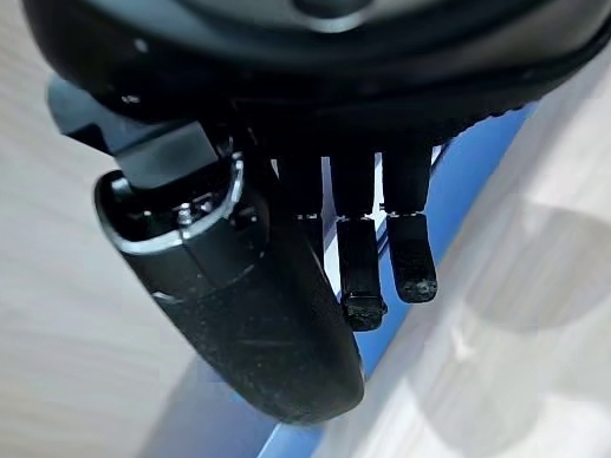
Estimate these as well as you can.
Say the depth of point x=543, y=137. around 189 mm
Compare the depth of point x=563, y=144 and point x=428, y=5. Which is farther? point x=563, y=144
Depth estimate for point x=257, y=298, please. around 66 mm
